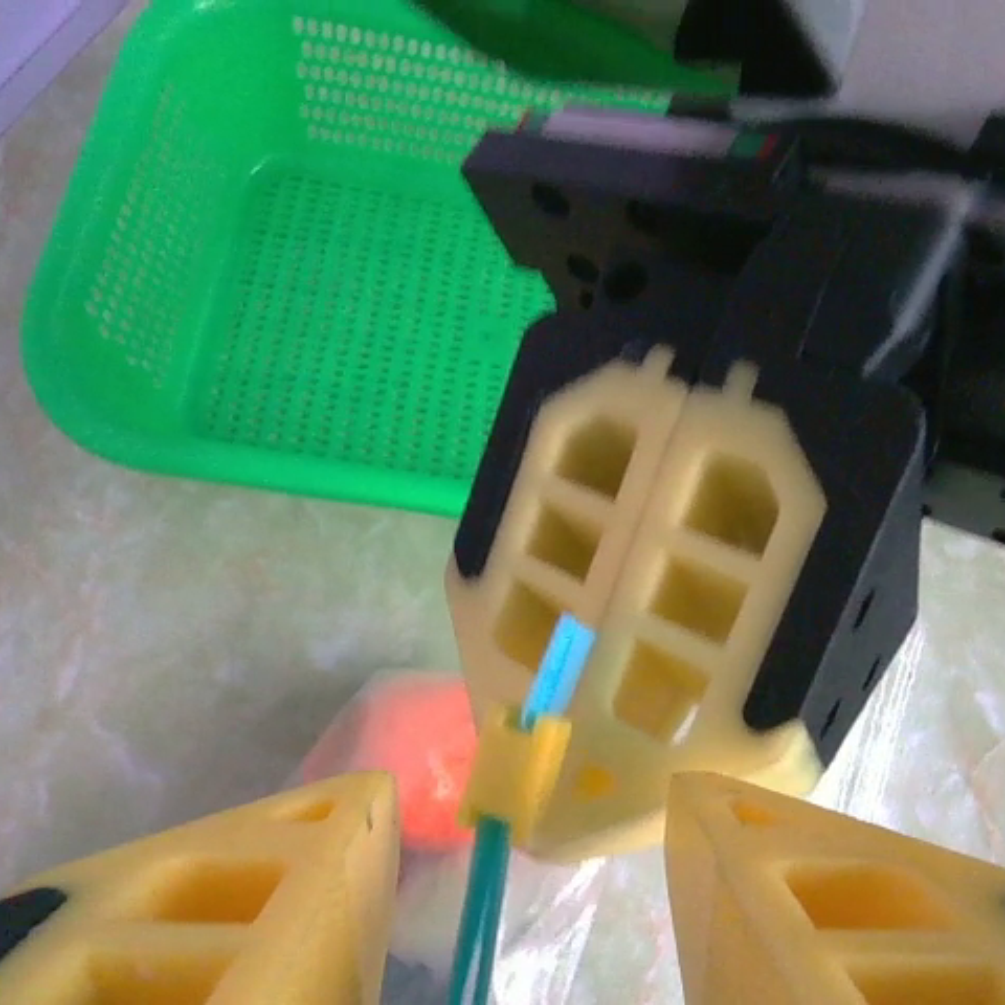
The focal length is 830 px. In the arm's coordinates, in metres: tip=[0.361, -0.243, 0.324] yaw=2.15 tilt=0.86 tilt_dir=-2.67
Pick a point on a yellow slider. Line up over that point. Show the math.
Yellow slider: at (522, 765)
Going straight down, the gripper lands at: (530, 759)
Offset right in the image ~ -0.001 m
Offset up in the image ~ -0.001 m
Image right, in the arm's axes = (cos(yaw), sin(yaw)) = (cos(2.15), sin(2.15)) = (-0.547, 0.837)
Image up, in the arm's axes = (-sin(yaw), cos(yaw)) = (-0.837, -0.547)
Move = offset right * image right + offset up * image up = -0.001 * (-0.547, 0.837) + (-0.001) * (-0.837, -0.547) = (0.001, 0.000) m
Goal = tip + move = (0.361, -0.243) + (0.001, 0.000) = (0.362, -0.243) m
Length of the move = sqrt(0.001**2 + 0.000**2) = 0.001 m
Lined up to begin with (within 0.02 m)? 0.001 < 0.02, so yes
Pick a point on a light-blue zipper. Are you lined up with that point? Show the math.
Light-blue zipper: at (564, 664)
Going straight down, the gripper lands at: (530, 759)
Offset right in the image ~ 0.004 m
Offset up in the image ~ 0.011 m
Image right, in the arm's axes = (cos(yaw), sin(yaw)) = (cos(2.15), sin(2.15)) = (-0.547, 0.837)
Image up, in the arm's axes = (-sin(yaw), cos(yaw)) = (-0.837, -0.547)
Move = offset right * image right + offset up * image up = 0.004 * (-0.547, 0.837) + 0.011 * (-0.837, -0.547) = (-0.011, -0.003) m
Goal = tip + move = (0.361, -0.243) + (-0.011, -0.003) = (0.350, -0.246) m
Length of the move = sqrt((-0.011)**2 + (-0.003)**2) = 0.011 m
Lined up (within 0.02 m)? 0.011 < 0.02, so yes
